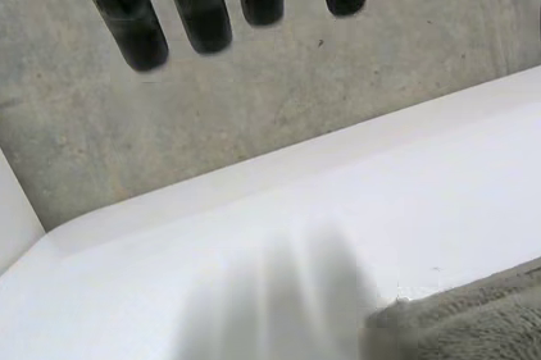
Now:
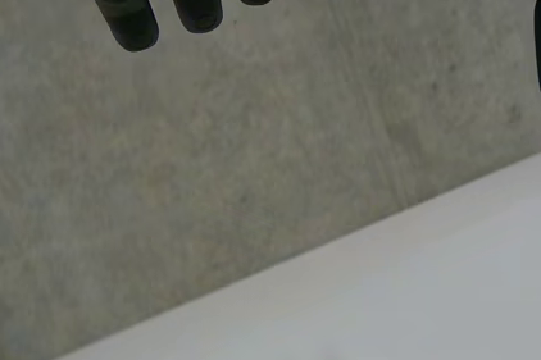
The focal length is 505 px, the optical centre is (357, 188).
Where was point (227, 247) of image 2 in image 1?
[298, 100]
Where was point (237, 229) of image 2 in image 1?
[311, 80]
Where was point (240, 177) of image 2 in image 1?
[319, 16]
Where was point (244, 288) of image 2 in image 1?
[317, 146]
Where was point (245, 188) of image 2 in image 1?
[323, 31]
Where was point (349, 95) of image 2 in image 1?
out of view
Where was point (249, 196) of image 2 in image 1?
[327, 41]
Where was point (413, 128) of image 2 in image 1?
out of view
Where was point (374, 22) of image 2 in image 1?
out of view
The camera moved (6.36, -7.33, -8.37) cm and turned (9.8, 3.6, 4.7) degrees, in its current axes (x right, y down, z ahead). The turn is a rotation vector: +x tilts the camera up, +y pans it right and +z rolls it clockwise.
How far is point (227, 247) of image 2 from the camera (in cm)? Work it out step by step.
Same point in image 1: (298, 100)
Lens distortion: small
With the camera's turn undone = (298, 100) rotated by (-9.8, -3.6, -4.7) degrees = (263, 193)
Parallax in y = 193 − 247 = -54 px
Pixels from centre = 193 − 188 = 5 px
Depth = (focal length × move down − pixels from centre × move ahead) / parallax = (505 × (-7.33) − 5 × (-8.37)) / (-54) = (-3701.65 − (-41.85)) / (-54) = -3659.8 / (-54) = 67.8 cm
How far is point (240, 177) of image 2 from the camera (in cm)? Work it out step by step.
Same point in image 1: (319, 16)
Lens distortion: small
With the camera's turn undone = (319, 16) rotated by (-9.8, -3.6, -4.7) degrees = (279, 112)
Parallax in y = 112 − 177 = -65 px
Pixels from centre = 112 − 188 = -76 px
Depth = (focal length × move down − pixels from centre × move ahead) / parallax = (505 × (-7.33) − (-76) × (-8.37)) / (-65) = (-3701.65 − 636.12) / (-65) = -4337.77 / (-65) = 66.7 cm
